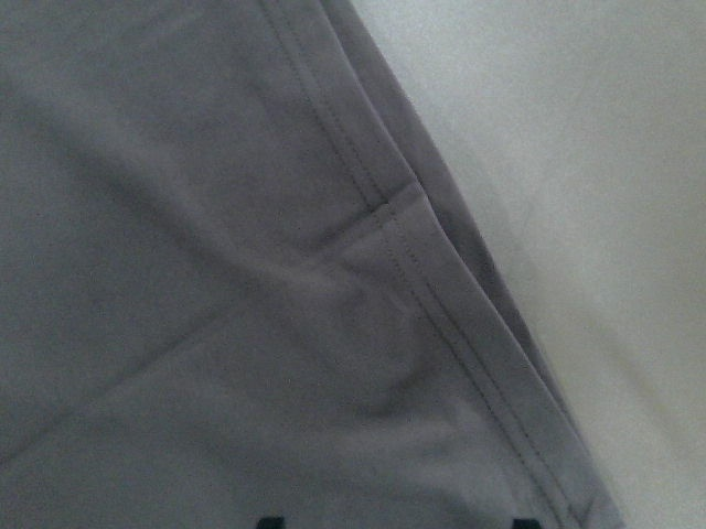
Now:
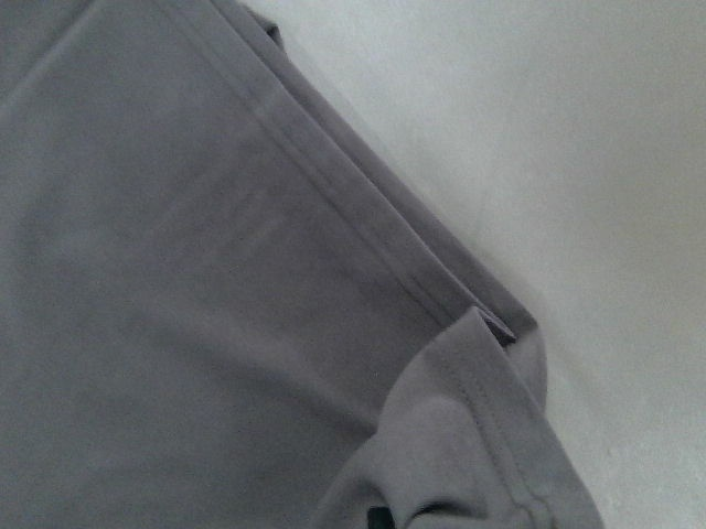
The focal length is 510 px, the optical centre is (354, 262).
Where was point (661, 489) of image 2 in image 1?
out of view
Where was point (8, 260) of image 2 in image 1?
out of view
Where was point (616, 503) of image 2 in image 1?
out of view
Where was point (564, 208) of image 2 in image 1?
[629, 254]
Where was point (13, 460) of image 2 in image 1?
out of view
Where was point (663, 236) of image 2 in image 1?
out of view
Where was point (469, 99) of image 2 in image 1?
[526, 112]
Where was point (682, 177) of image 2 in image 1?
out of view
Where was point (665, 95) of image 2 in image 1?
out of view
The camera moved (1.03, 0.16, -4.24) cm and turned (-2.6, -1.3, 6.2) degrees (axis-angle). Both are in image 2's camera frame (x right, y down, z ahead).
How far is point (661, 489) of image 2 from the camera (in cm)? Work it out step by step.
Same point in image 1: out of view, so can't triangulate
Depth by eye ≈ 21.9 cm
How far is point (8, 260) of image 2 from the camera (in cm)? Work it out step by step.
Same point in image 1: out of view, so can't triangulate
Depth by eye ≈ 26.4 cm
